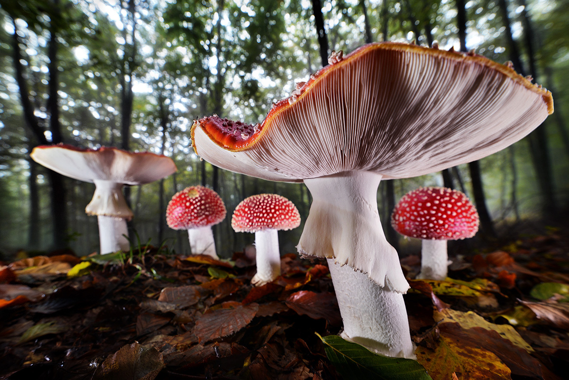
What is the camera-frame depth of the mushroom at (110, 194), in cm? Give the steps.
Opposite edges: (32, 158), (172, 159)
Actual size across the view ~ 16.6 cm
Size in the image = sqrt((172 - 32)**2 + (159 - 158)**2) = 140 px
Focal length ~ 230 px
Depth = focal length * actual size / size in the image = 230 * 16.6 / 140 = 27.3 cm
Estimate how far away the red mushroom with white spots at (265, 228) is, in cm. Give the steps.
Opposite edges: (261, 193), (261, 285)
Actual size across the view ~ 8.1 cm
Size in the image = 285 - 193 = 92 px
Depth = focal length * actual size / size in the image = 230 * 8.1 / 92 = 20.2 cm
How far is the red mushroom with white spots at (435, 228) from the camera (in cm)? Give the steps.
Opposite edges: (435, 187), (435, 279)
Actual size across the view ~ 7.5 cm
Size in the image = 279 - 187 = 92 px
Depth = focal length * actual size / size in the image = 230 * 7.5 / 92 = 18.8 cm
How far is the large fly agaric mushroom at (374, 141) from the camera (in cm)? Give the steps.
Opposite edges: (508, 65), (351, 341)
Actual size across the view ~ 14.2 cm
Size in the image = sqrt((508 - 351)**2 + (341 - 65)**2) = 318 px
Depth = focal length * actual size / size in the image = 230 * 14.2 / 318 = 10.3 cm
